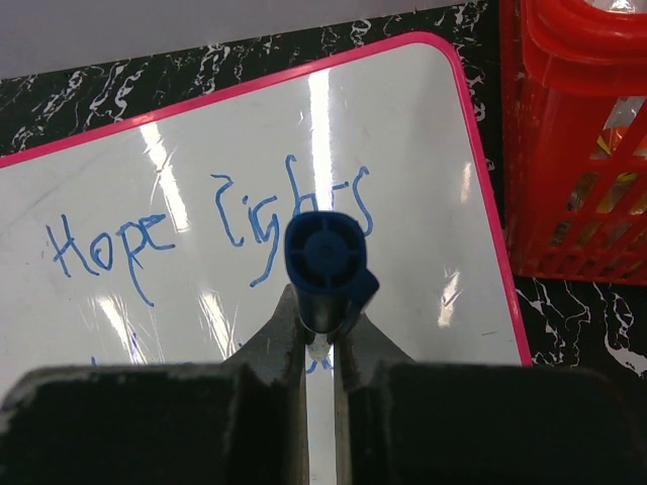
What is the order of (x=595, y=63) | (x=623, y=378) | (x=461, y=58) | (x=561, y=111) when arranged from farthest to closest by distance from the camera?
(x=461, y=58) → (x=623, y=378) → (x=561, y=111) → (x=595, y=63)

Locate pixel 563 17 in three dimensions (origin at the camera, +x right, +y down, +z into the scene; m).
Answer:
(0.073, -0.071, 0.121)

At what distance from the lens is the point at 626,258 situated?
25.9cm

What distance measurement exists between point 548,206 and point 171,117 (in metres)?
0.22

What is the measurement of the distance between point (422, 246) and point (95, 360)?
220 mm

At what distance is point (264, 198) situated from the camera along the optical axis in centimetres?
23.8

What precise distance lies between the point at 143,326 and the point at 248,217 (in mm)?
98

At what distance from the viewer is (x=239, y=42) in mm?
576

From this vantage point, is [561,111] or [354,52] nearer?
[561,111]

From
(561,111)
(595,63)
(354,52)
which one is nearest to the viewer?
(595,63)

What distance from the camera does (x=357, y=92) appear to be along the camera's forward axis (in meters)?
0.23

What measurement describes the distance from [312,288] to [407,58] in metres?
0.20

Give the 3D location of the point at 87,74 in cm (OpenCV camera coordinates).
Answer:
(-37.9, -27.2, 61.7)

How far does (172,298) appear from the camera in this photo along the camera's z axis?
247 millimetres

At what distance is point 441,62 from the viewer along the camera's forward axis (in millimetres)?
221

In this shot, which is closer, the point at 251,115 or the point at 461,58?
the point at 251,115

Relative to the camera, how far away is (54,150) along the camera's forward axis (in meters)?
0.24

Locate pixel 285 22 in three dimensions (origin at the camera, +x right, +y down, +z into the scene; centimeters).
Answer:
(-5.9, -31.7, 55.5)

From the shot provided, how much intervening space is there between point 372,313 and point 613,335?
19.8cm

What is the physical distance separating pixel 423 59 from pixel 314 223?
194 millimetres

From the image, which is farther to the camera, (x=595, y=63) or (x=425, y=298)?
(x=425, y=298)

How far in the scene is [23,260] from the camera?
0.25 m

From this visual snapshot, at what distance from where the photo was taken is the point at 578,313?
0.31 m
